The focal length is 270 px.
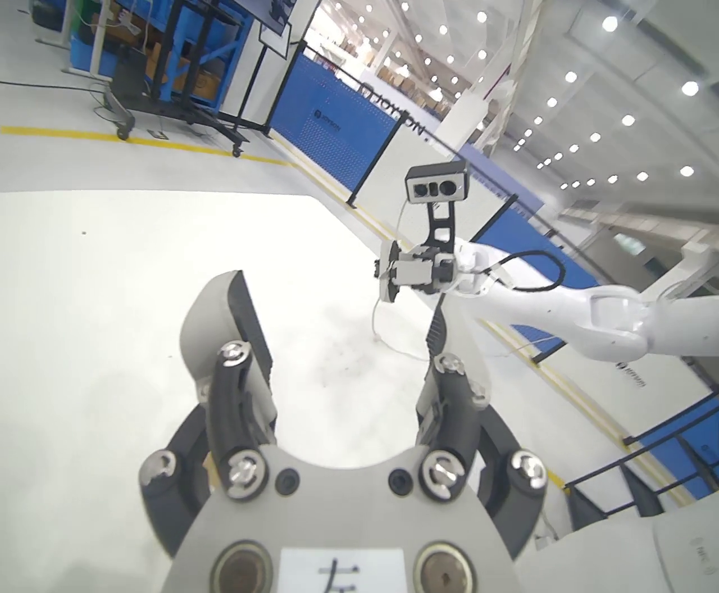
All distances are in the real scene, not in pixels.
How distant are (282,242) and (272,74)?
3457mm

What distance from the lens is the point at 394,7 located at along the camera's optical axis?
16.190ft

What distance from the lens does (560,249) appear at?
106.97 inches

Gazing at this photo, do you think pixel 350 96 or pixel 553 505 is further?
pixel 350 96

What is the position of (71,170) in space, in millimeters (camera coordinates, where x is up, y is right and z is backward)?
(626, -1362, -1205)

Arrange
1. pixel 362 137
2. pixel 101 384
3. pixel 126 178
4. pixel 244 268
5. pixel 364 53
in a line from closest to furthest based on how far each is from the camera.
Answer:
pixel 101 384 < pixel 244 268 < pixel 126 178 < pixel 362 137 < pixel 364 53

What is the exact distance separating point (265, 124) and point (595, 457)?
5.408 metres

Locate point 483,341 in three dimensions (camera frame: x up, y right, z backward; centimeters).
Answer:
(-45.9, 142.9, -281.9)

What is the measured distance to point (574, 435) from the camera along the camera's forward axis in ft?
8.709

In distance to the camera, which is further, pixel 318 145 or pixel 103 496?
pixel 318 145

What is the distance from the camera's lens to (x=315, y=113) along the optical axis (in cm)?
312.2

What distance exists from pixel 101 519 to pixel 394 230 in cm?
336.4

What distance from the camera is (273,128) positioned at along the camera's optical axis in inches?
133.58

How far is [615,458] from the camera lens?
9.779ft

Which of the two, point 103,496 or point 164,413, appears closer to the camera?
point 103,496

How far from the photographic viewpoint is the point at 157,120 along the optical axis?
6.617ft

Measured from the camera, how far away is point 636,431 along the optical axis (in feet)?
10.726

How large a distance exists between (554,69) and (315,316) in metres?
6.148

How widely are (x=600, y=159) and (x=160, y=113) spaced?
7.224 m

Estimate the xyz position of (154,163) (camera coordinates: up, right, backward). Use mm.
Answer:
(862, -1243, -1643)

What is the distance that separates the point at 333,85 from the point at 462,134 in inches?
89.57

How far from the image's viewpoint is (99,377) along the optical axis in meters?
0.208

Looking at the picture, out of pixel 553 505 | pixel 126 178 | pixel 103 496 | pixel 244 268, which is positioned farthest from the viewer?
pixel 553 505
